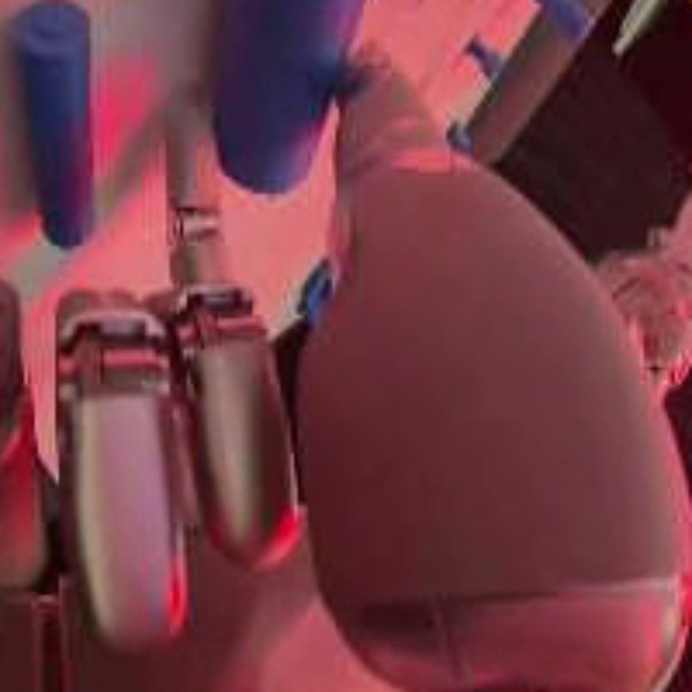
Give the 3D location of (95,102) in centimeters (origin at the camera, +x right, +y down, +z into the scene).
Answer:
(-6.0, -4.5, 9.4)

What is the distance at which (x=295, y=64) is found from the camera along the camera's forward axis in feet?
0.319

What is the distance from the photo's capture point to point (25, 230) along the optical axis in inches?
4.09

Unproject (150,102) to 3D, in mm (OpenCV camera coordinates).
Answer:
(-51, -51, 108)

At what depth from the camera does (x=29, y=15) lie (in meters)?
0.063

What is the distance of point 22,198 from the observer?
9.6 cm

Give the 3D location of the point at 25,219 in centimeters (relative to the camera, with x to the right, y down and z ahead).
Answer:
(-8.3, -2.4, 10.1)

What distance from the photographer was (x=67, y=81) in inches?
2.66

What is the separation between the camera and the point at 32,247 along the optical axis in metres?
0.111

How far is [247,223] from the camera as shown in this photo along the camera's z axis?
20.2cm

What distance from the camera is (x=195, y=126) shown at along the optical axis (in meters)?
0.116

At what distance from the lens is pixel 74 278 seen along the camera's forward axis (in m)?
0.134
